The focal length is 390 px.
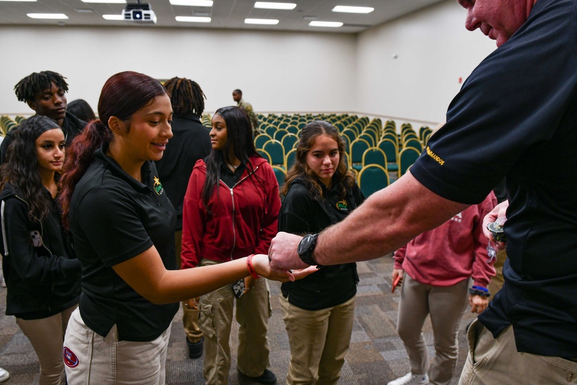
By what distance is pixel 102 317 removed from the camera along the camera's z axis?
127 cm

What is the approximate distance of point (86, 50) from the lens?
1464 centimetres

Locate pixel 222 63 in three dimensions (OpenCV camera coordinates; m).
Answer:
(-2.64, -5.11, 15.46)

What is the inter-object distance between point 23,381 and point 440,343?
8.64 feet

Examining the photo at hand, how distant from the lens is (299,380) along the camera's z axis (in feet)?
6.49

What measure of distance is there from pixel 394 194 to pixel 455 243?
4.69ft

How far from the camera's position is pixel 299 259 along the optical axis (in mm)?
1206

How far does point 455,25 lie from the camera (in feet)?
31.8

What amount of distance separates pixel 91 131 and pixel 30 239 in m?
0.82

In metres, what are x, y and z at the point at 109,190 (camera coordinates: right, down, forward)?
(-0.54, 0.00, 1.17)

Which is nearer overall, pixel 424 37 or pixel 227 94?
pixel 424 37

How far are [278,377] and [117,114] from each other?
2076mm

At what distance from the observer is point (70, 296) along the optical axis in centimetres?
194

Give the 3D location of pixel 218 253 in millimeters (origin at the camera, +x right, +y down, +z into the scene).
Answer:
(-405, 349, 2250)

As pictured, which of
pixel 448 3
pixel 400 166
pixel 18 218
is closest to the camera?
pixel 18 218

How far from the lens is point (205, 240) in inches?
89.1

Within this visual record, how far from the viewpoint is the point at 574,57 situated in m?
0.72

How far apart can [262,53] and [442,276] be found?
14.9 metres

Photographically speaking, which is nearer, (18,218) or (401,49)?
(18,218)

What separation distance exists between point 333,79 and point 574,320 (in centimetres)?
1644

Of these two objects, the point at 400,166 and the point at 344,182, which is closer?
the point at 344,182

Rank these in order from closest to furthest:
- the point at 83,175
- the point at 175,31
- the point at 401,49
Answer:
the point at 83,175
the point at 401,49
the point at 175,31

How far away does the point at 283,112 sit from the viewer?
16.1 meters
